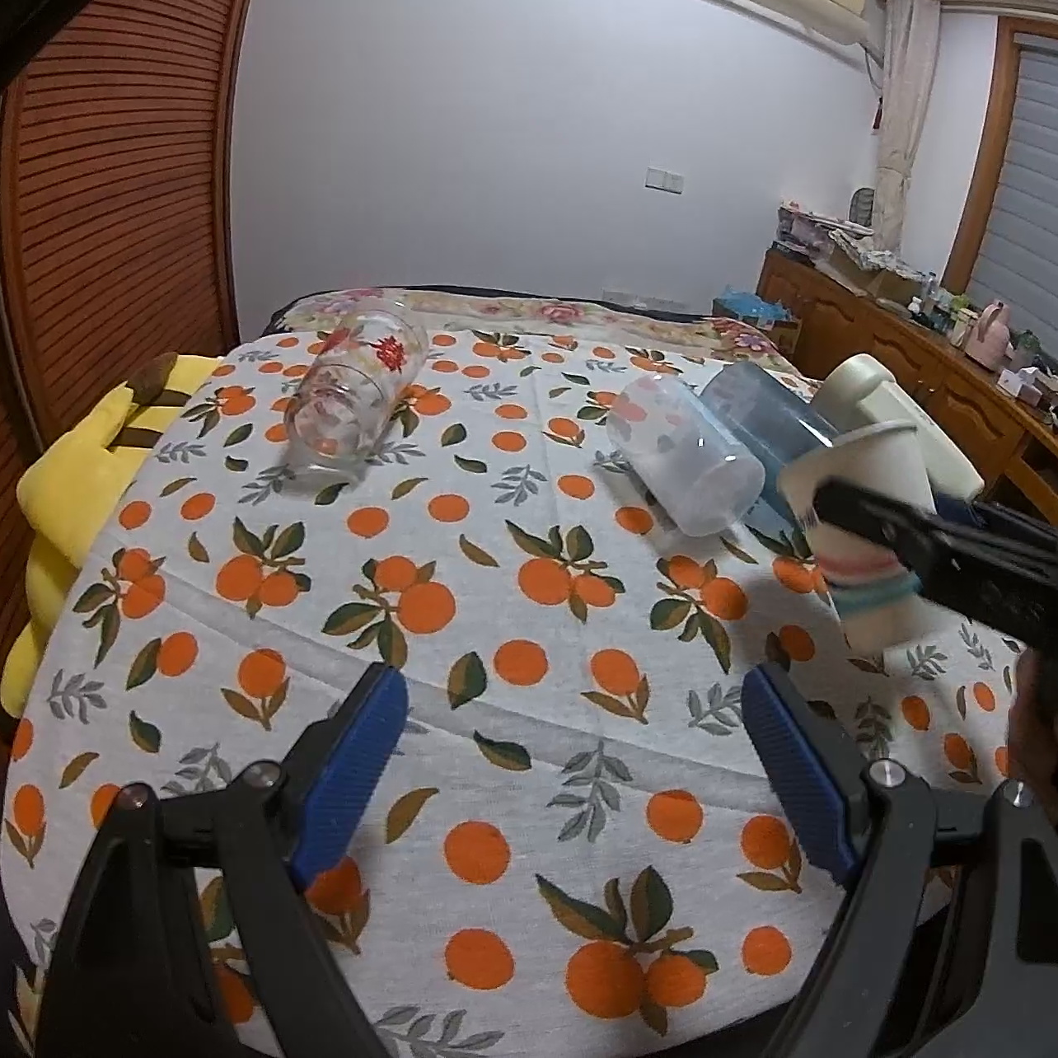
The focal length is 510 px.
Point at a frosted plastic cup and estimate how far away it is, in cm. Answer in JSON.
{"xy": [703, 475], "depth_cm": 23.7}
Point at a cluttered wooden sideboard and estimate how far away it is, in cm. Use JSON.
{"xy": [1004, 446], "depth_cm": 102.7}
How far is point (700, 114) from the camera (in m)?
1.520
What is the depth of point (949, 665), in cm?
22.8
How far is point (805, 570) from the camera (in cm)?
26.4
